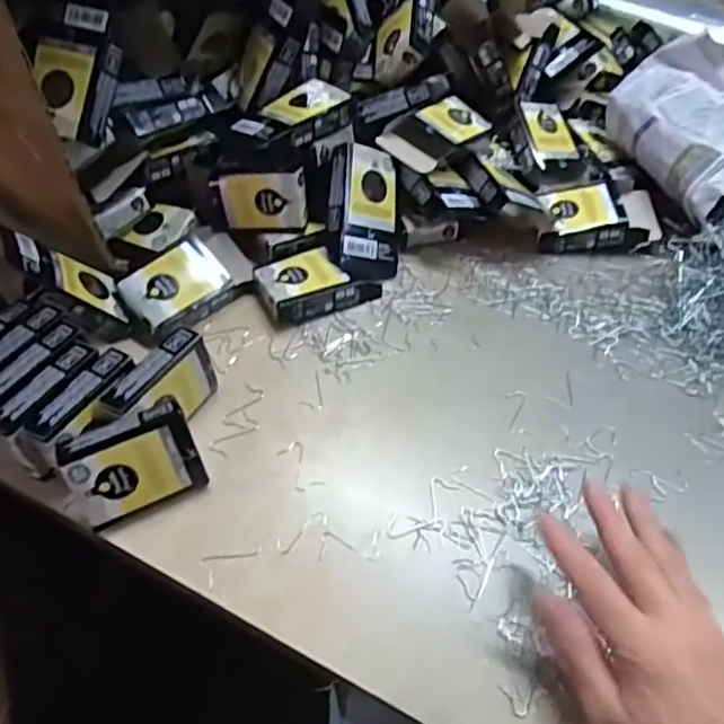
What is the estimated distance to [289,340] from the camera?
0.480 meters

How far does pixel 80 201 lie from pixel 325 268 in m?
0.180

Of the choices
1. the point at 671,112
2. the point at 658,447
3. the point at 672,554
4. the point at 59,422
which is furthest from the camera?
the point at 671,112

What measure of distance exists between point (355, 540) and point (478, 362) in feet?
0.538

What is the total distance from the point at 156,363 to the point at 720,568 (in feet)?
1.183

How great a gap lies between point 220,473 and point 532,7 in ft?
1.791

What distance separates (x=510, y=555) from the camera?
0.376m

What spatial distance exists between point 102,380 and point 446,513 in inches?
8.89

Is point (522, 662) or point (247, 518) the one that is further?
point (247, 518)

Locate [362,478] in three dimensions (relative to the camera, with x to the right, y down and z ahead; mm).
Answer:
(0, 75, 410)

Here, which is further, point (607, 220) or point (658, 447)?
point (607, 220)

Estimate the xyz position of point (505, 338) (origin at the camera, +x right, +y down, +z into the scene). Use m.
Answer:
(0.109, -0.017, 0.484)

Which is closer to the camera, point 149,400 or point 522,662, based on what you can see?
point 522,662

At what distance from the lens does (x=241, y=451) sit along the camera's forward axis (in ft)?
1.389

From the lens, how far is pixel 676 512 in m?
0.396

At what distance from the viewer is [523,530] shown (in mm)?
385

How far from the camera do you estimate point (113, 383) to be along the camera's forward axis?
392 mm

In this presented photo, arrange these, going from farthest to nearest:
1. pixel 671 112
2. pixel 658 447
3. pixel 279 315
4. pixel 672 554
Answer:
1. pixel 671 112
2. pixel 279 315
3. pixel 658 447
4. pixel 672 554

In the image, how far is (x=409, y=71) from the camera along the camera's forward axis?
0.539 m

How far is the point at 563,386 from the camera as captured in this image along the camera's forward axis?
45.5 cm

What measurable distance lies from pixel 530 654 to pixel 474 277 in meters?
0.289

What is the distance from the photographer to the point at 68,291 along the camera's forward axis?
438mm

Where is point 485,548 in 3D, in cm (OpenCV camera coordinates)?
(7.3, 11.1, 37.9)
